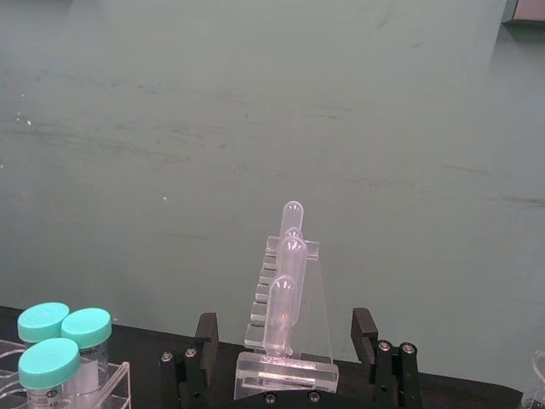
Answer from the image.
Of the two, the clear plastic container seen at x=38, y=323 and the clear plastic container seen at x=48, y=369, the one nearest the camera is the clear plastic container seen at x=48, y=369.
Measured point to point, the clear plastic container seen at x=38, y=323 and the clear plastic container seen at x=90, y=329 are 3.9 cm apart.
